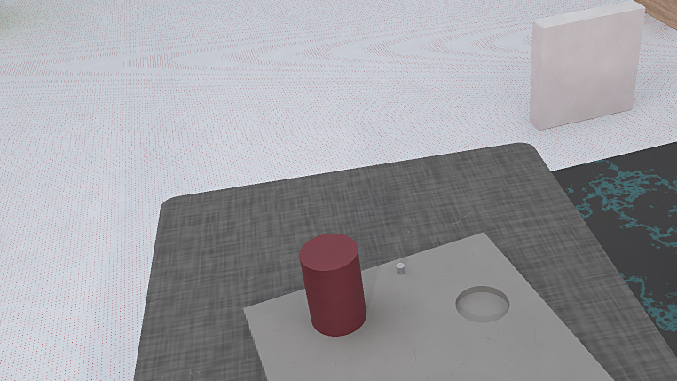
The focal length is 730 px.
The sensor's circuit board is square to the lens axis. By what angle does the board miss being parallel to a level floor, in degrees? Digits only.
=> 57
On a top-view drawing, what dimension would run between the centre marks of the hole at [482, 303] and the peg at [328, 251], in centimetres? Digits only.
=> 11
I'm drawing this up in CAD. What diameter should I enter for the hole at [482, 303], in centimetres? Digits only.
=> 4
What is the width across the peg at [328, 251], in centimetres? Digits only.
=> 4
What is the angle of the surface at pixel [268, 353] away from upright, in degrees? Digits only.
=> 90
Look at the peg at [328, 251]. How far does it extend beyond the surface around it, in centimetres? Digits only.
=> 6
